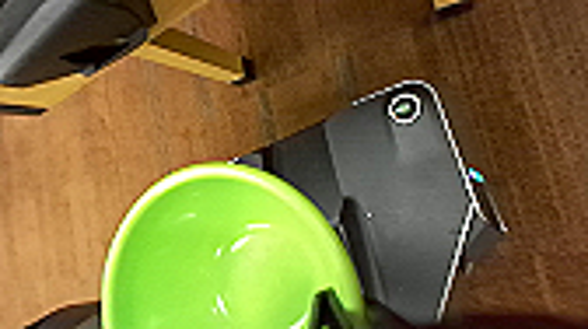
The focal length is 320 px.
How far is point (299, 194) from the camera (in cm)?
14.2
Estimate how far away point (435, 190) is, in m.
0.535
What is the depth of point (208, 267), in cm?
16.5
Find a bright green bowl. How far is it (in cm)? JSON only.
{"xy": [229, 264], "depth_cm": 16.7}
